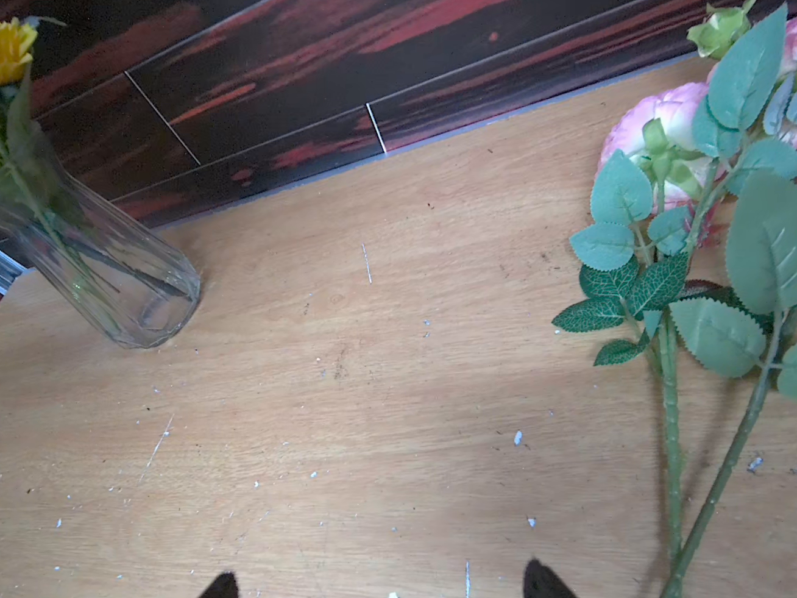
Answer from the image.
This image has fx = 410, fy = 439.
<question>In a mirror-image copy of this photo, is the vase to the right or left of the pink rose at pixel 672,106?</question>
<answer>right</answer>
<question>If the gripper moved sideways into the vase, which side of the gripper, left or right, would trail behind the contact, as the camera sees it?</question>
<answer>right</answer>
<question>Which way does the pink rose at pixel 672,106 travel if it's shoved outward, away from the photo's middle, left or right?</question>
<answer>right</answer>
